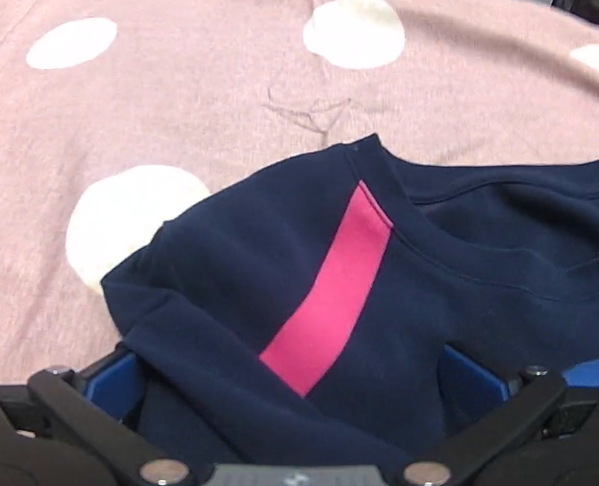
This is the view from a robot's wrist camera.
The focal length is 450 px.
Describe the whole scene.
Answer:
A dark garment with a contrasting diagonal stripe and a round neckline lies on a spotted fabric. One of its sleeves is folded across the front. Two gripper jaws with blue pads reach in from the bottom of the view.
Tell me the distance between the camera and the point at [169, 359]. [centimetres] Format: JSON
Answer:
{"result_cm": 12.0}
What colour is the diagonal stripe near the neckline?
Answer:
Bright pink
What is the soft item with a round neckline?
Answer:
It is a long-sleeved top that looks like a sweater or sweatshirt.
